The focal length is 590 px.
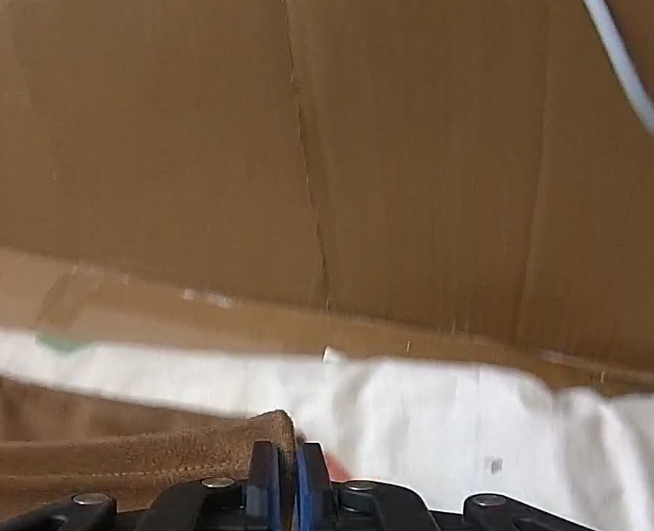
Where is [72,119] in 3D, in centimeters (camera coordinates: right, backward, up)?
(-15.9, -34.4, 9.5)

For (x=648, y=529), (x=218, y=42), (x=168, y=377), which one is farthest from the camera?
(x=168, y=377)

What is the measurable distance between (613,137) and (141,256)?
0.307m

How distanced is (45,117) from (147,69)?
102mm

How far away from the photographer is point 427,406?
0.936 ft

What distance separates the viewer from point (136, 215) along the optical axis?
0.374 m

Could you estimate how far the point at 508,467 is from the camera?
0.251m

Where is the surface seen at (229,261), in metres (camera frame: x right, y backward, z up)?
(-0.061, -0.367, 0.003)

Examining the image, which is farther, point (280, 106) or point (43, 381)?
point (43, 381)

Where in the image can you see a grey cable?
[614, 55]

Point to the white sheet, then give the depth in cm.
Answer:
(455, 412), 27.8 cm

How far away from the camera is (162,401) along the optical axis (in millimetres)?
309

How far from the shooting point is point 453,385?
0.950ft

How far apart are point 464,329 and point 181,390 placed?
6.41 inches

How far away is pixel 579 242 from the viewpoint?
26.7cm

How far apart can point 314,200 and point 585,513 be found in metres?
0.206

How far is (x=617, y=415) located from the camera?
0.262 m

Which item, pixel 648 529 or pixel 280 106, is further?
pixel 280 106

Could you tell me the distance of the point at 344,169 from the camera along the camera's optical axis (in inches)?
11.54
